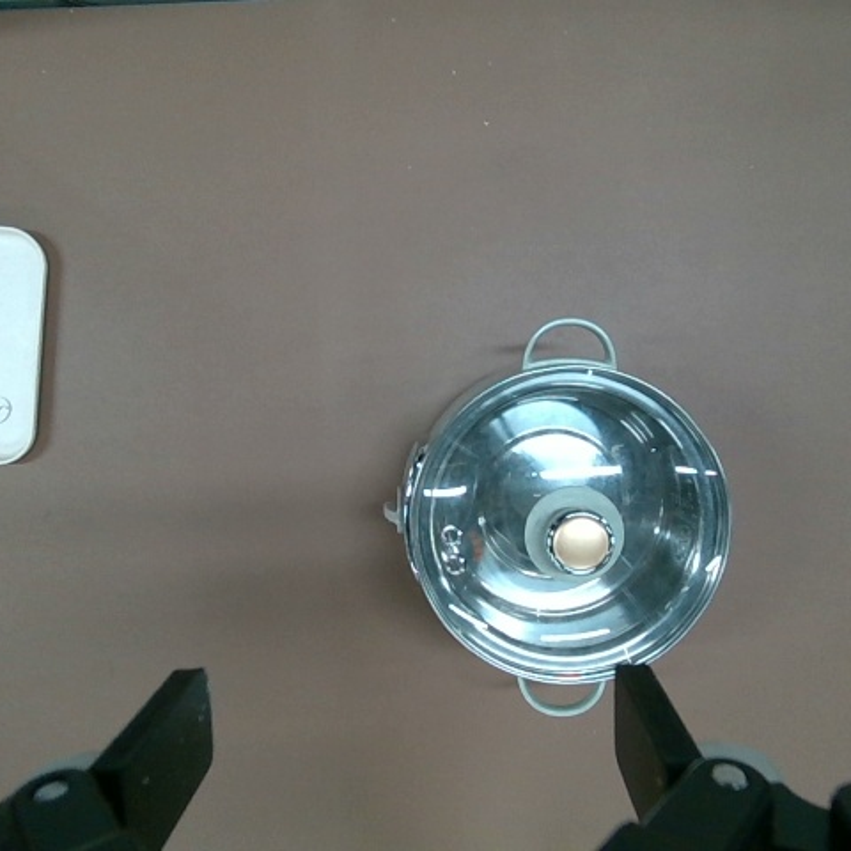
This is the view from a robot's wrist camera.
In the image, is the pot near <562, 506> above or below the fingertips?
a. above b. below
a
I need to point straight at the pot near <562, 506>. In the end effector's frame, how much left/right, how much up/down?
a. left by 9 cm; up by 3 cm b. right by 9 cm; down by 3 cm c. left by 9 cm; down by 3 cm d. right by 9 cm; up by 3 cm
b
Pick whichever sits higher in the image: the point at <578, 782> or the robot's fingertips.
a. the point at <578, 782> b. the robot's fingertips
b
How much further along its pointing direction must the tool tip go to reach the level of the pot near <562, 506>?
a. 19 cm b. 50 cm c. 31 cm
c
